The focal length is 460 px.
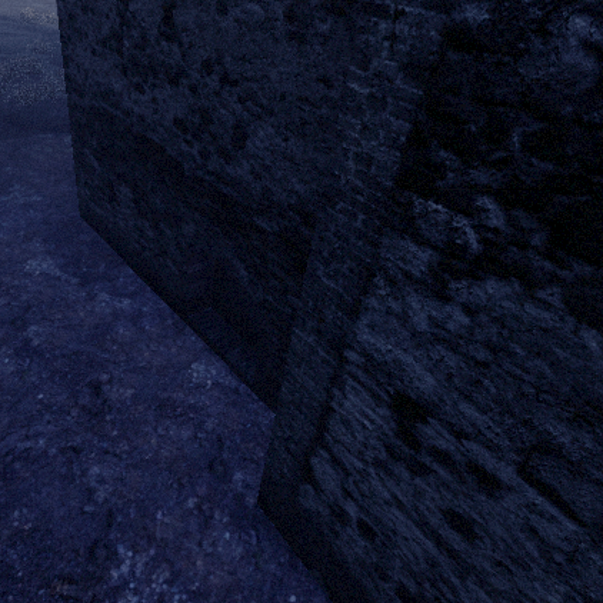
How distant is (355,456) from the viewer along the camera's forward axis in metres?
3.25

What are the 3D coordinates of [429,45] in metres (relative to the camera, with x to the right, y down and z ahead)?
(0.54, -1.09, 1.86)

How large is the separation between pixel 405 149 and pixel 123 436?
428 cm

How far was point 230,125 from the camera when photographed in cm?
409

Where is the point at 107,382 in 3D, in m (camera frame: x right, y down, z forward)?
(-2.31, 0.93, 5.43)

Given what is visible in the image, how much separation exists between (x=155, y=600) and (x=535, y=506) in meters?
3.15

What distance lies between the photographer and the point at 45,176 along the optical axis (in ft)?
29.4

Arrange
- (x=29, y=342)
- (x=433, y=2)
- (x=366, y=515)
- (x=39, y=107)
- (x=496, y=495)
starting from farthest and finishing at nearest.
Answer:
(x=39, y=107)
(x=29, y=342)
(x=366, y=515)
(x=496, y=495)
(x=433, y=2)

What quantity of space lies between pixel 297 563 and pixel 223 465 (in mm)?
1149

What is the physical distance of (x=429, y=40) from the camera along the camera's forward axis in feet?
6.09

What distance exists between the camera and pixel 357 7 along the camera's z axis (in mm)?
2779

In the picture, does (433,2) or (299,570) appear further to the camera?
(299,570)

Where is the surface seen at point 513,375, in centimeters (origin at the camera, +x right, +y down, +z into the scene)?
(94, 31, 216)

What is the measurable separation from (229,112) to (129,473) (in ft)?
12.0

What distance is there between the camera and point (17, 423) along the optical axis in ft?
15.8

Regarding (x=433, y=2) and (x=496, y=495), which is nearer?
(x=433, y=2)

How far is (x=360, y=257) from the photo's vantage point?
2.57 meters

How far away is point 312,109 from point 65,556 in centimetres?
423

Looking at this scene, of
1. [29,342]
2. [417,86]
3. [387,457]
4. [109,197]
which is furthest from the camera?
[109,197]

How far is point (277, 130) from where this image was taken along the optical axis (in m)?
3.70

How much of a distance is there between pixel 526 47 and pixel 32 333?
6117 mm

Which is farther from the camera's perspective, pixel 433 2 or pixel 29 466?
pixel 29 466

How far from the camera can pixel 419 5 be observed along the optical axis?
183 cm
